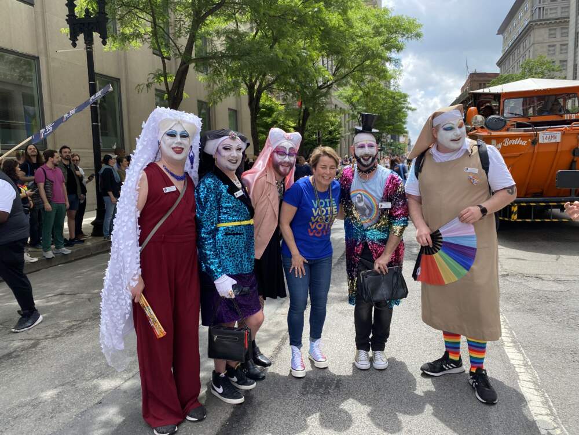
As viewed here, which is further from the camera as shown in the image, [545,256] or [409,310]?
[545,256]

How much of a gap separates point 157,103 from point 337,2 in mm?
8193

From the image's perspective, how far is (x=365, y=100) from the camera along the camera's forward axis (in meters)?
23.5

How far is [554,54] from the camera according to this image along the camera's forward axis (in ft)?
257

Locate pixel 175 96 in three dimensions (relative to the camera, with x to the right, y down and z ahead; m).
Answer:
(-2.80, -2.97, 10.85)

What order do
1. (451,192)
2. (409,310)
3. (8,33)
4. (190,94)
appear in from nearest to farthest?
(451,192)
(409,310)
(8,33)
(190,94)

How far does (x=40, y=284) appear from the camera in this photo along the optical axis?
6.52 metres

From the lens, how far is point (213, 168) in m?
2.98

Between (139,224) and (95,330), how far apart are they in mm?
2562

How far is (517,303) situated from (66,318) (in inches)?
205

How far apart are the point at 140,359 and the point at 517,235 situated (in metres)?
8.65

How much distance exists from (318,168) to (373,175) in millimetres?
426

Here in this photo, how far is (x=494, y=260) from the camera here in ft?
10.3

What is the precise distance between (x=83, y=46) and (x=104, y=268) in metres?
9.41

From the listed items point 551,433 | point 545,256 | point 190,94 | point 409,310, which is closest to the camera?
point 551,433

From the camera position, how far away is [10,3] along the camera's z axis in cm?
1138

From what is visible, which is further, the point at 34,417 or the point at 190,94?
the point at 190,94

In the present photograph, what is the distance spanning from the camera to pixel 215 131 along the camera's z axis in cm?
301

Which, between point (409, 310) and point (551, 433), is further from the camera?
point (409, 310)

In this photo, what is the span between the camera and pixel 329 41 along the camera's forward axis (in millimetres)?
13898

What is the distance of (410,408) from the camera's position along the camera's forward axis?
2.96 m

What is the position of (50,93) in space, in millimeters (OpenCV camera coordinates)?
(-6823, -3523, 12586)

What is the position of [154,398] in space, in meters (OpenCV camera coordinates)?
(-0.85, 1.13, 2.77)
